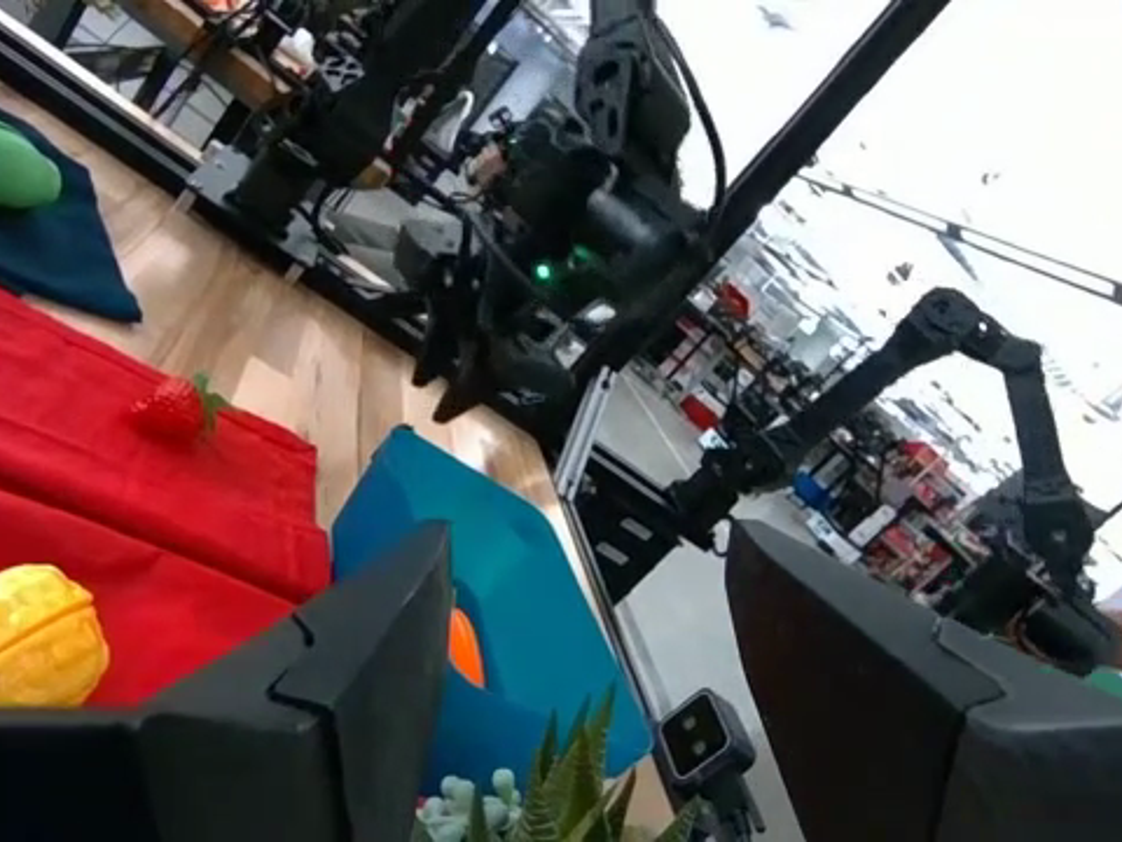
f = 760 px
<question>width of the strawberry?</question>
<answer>37 mm</answer>
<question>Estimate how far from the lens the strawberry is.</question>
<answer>386 mm</answer>
